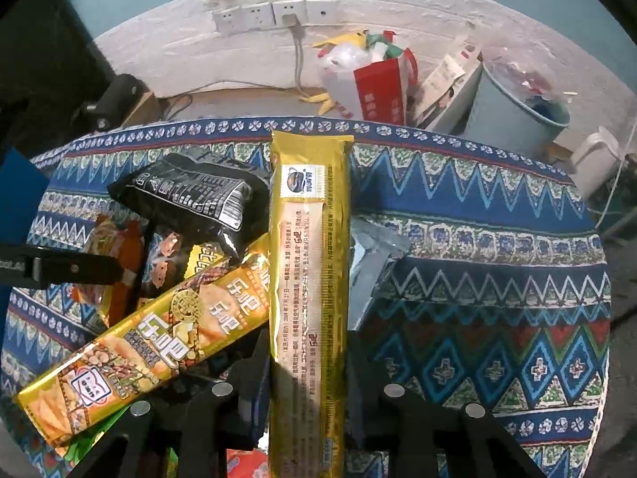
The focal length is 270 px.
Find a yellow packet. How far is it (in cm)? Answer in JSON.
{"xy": [310, 180], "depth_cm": 10.6}
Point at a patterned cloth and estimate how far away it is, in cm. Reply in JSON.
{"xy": [495, 311], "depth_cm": 14.9}
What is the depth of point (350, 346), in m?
0.100
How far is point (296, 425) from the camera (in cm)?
9.1
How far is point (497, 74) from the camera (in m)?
0.328
